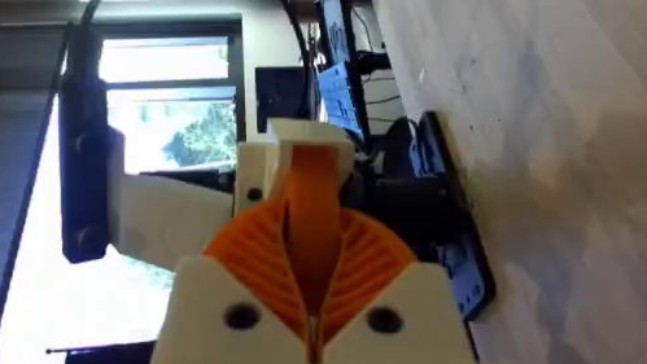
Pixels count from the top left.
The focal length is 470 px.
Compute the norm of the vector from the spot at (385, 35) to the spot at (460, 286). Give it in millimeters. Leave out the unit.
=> 374
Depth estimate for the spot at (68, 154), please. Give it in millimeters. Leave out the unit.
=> 273
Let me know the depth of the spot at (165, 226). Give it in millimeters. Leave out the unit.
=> 299
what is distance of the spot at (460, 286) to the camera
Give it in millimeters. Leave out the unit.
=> 409
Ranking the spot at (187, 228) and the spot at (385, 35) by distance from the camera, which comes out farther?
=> spot at (385, 35)
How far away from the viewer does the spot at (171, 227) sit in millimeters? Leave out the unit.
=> 300
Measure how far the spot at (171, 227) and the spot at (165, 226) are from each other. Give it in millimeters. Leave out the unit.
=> 4
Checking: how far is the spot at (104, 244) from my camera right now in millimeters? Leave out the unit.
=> 293
